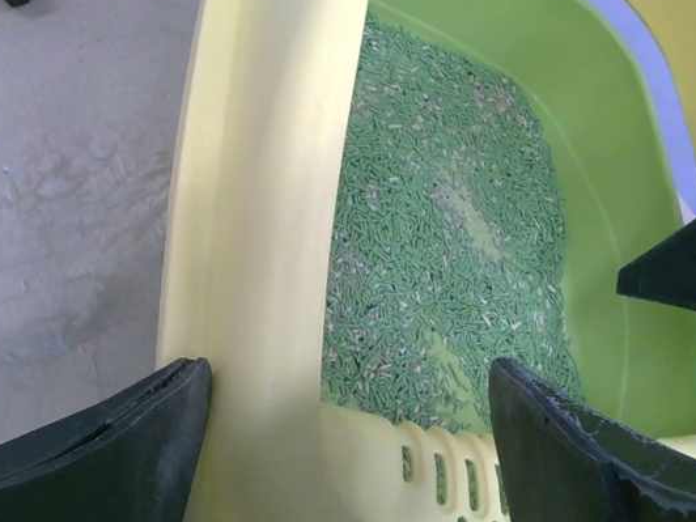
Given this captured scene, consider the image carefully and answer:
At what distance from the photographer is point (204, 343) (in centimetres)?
14.3

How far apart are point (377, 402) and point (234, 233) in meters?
0.153

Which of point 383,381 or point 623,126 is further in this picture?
point 623,126

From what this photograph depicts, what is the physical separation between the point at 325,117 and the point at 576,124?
30.9 cm

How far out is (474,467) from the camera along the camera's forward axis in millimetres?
177

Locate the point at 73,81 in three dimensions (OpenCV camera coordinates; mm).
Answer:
(-120, -78, 254)

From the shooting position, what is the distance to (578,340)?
35.4cm

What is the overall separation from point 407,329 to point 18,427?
175 mm

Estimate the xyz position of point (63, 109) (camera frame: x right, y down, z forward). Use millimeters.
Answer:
(-121, -65, 247)

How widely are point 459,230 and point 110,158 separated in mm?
193

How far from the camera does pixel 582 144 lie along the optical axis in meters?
0.393

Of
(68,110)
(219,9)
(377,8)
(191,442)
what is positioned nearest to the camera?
(191,442)

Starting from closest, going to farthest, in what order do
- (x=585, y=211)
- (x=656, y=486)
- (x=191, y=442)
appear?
(x=656, y=486), (x=191, y=442), (x=585, y=211)

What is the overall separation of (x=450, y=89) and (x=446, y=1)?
2.12 inches

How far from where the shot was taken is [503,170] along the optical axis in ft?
1.233

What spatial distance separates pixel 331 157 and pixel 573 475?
9.2 cm

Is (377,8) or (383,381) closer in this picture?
(383,381)

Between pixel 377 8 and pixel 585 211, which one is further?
pixel 585 211

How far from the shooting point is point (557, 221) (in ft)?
1.273

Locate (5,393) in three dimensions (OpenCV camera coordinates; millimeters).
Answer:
(-120, 47, 202)

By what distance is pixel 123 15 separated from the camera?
27.8 centimetres

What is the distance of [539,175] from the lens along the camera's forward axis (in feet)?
1.292

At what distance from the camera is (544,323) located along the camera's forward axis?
0.348 m
